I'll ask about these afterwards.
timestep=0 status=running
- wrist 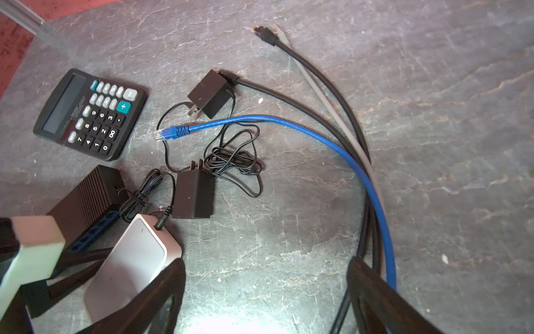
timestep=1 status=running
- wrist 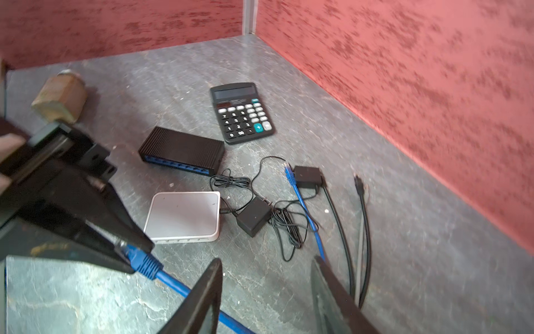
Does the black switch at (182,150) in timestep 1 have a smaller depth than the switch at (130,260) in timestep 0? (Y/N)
N.

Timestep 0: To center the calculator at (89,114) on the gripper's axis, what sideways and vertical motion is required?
Left: 27.5 centimeters, up: 1.6 centimeters.

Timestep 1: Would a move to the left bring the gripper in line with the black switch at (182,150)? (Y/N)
Y.

